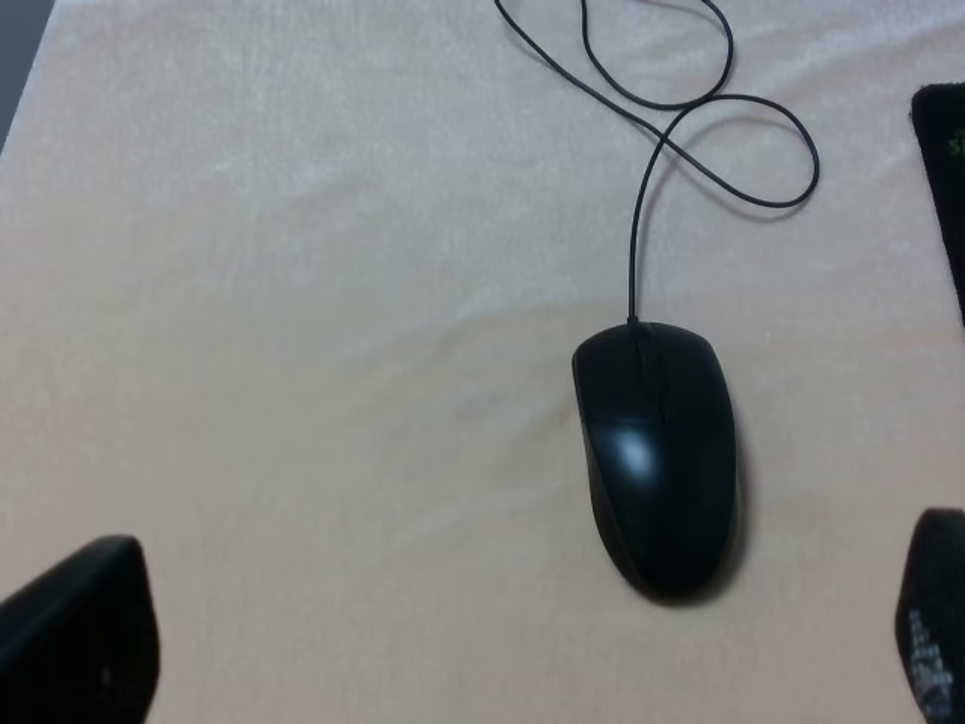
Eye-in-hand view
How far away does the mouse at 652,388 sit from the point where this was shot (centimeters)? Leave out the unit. 34.8
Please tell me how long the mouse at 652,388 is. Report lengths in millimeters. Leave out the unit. 109
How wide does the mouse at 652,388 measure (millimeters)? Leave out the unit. 55
